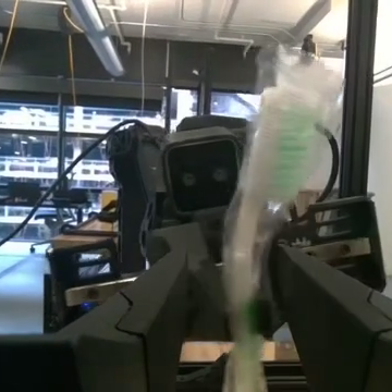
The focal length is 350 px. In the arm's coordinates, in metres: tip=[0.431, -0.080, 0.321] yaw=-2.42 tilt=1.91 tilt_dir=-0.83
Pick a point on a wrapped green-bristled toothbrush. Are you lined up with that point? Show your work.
Wrapped green-bristled toothbrush: at (274, 185)
Spot straight below the gripper: (237, 260)
Offset right in the image: about 0.008 m
Offset up in the image: about -0.011 m, after correcting for the viewing angle (in raw pixels, the point is above the landing spot)
Image right, in the arm's axes = (cos(yaw), sin(yaw)) = (cos(-2.42), sin(-2.42)) = (-0.751, -0.661)
Image up, in the arm's axes = (-sin(yaw), cos(yaw)) = (0.661, -0.751)
Move = offset right * image right + offset up * image up = 0.008 * (-0.751, -0.661) + (-0.011) * (0.661, -0.751) = (-0.013, 0.003) m
New position = tip + move = (0.431, -0.080) + (-0.013, 0.003) = (0.418, -0.077) m
Distance to move = sqrt((-0.013)^2 + 0.003^2) = 0.013 m
Lined up (within 0.02 m)? 0.013 < 0.02, so yes
